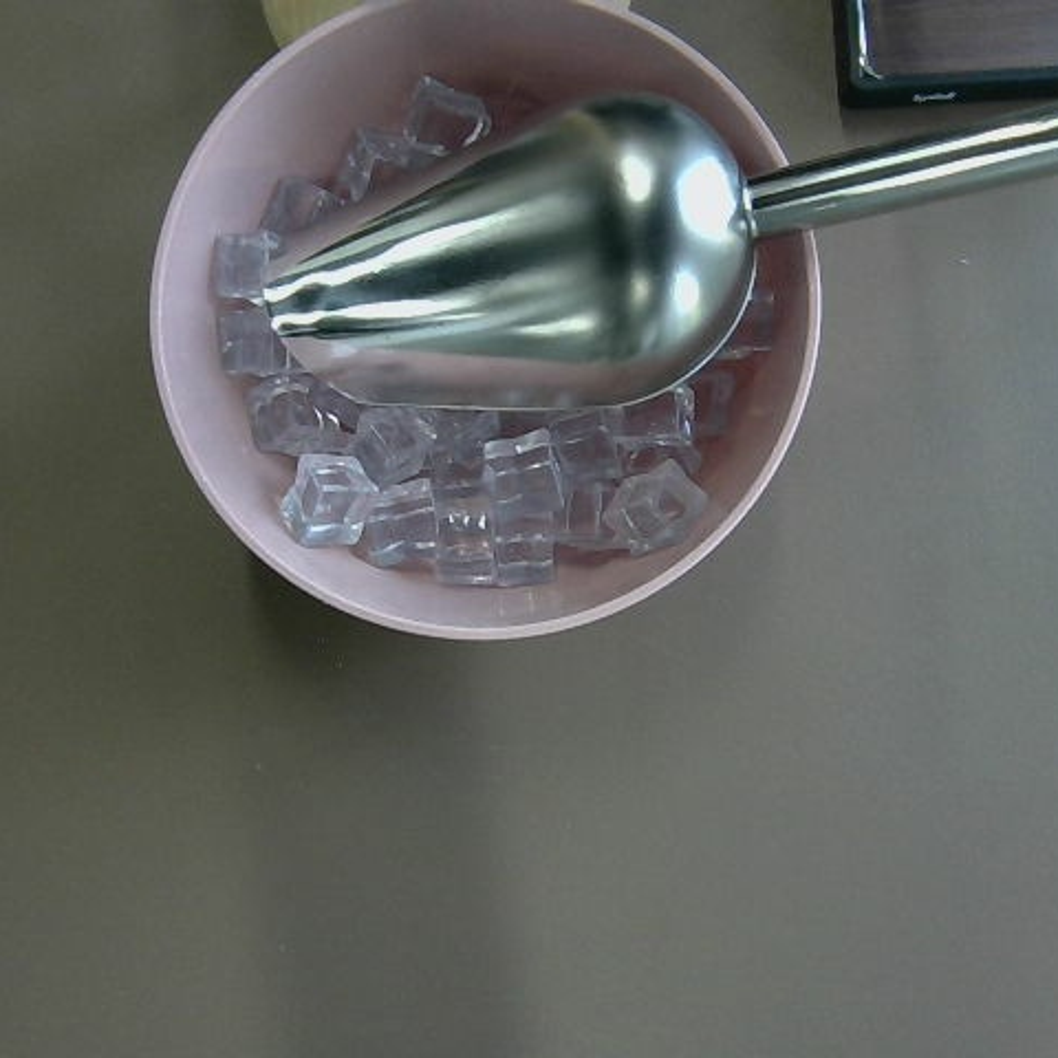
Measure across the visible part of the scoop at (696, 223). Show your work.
Physical span ≈ 7.0 cm
Endpoints: (645, 96), (736, 321)
Apparent span = √((736 − 645)² + (321 − 96)²) = 243 px
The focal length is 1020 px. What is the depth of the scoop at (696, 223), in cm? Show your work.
Distance = focal length × physical span / apparent span = 1020 × 7.0 / 243 = 29.4 cm
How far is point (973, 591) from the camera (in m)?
0.391
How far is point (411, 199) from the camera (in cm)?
30.7
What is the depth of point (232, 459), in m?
0.329
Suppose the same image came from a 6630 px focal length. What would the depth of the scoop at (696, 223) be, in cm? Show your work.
Distance = focal length × physical span / apparent span = 6630 × 7.0 / 243 = 191.0 cm
